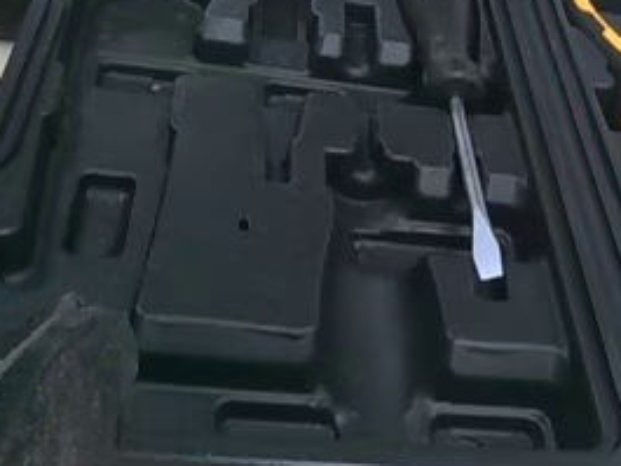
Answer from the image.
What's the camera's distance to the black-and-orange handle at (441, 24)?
288 millimeters
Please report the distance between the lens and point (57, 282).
211 millimeters
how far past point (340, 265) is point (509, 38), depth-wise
63 millimeters
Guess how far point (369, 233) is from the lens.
234 millimeters
